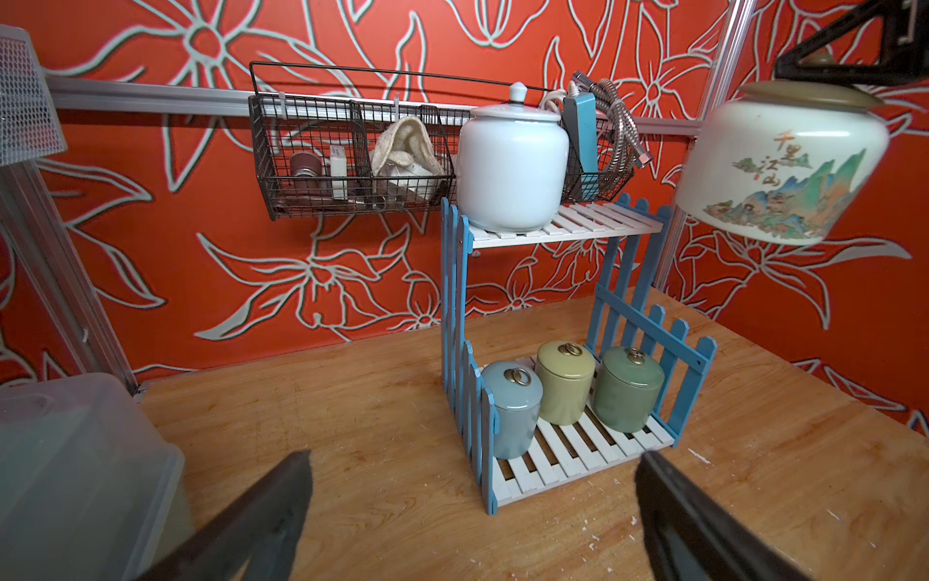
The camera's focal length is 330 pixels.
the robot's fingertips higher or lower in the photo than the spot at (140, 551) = higher
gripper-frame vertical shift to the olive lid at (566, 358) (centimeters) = down 20.0
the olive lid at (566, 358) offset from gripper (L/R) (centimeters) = right 13.2
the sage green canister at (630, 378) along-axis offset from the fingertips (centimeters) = 26.8
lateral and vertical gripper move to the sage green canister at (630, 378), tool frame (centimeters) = right 21.3 and down 21.4
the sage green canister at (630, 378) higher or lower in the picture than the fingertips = higher
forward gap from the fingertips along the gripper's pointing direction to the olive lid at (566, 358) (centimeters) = 29.0
